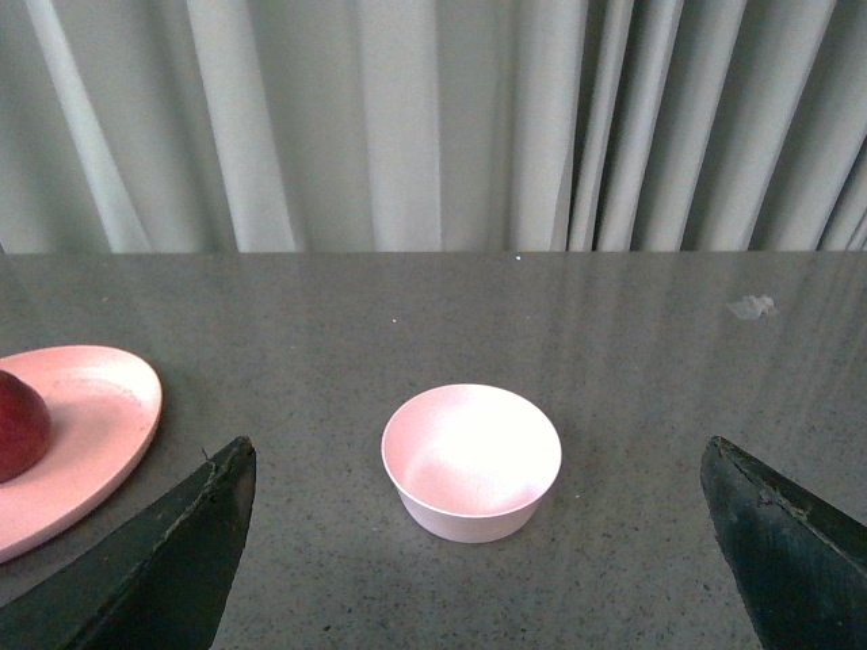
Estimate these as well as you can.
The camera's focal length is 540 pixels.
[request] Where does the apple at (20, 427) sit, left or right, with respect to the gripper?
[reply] left
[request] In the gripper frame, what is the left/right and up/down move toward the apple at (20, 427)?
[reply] left: 12.2 inches and down: 7.3 inches
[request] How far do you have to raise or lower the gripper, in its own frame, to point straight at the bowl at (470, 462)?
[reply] down: 8.8 inches
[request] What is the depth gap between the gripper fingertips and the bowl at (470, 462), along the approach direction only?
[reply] 9.1 inches
